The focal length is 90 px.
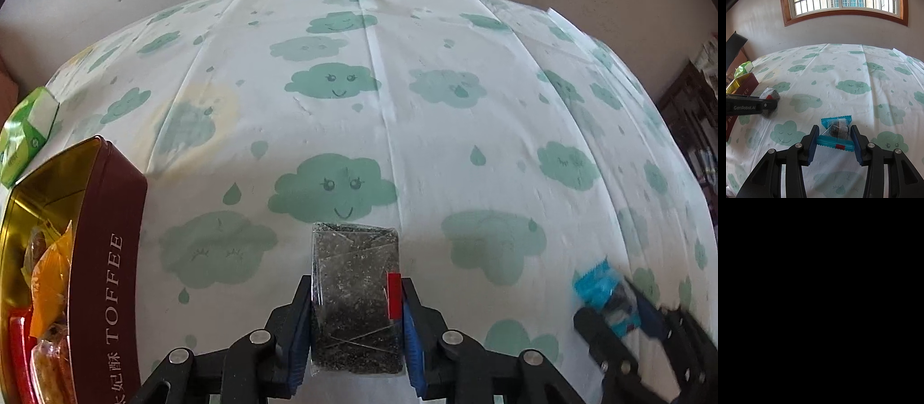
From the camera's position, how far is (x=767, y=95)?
16.5cm

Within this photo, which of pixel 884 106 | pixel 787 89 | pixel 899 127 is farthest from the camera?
pixel 787 89

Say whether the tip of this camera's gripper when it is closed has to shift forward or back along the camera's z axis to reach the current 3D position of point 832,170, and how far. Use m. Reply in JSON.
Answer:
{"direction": "back", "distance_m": 0.037}

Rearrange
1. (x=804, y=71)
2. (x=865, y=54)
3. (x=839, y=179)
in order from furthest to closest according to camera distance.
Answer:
(x=865, y=54), (x=804, y=71), (x=839, y=179)

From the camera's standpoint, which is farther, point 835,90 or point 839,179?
point 835,90

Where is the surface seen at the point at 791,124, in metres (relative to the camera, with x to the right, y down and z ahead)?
(-0.056, 0.042, 0.145)

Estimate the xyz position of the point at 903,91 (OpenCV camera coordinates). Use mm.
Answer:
(175, -19, 155)

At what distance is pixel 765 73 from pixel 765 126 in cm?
26.5

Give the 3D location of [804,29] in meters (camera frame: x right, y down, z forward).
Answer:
(-0.285, -0.891, 0.945)

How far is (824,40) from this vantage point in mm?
994

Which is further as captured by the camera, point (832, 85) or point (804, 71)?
point (804, 71)

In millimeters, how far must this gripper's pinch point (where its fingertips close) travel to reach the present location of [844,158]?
44

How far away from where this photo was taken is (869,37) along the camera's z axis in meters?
0.791

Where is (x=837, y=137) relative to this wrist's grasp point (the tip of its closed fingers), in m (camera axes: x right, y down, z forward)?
(-0.001, 0.000, -0.031)

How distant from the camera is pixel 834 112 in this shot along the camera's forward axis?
149 mm

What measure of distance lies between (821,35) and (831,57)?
915 mm

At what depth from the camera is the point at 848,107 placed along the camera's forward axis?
15.1 cm

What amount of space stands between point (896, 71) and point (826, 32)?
1.017 m

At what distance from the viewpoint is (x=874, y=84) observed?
181 mm

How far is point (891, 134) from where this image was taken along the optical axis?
0.105 meters

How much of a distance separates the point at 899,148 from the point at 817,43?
1.255 meters

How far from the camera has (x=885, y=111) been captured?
133mm

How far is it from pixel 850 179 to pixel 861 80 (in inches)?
7.41

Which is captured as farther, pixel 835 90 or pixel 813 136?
pixel 835 90

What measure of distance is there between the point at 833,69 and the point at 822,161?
214mm

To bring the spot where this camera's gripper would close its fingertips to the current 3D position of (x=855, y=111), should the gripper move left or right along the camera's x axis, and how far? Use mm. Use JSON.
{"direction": "right", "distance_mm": 35}

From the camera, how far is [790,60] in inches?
13.75
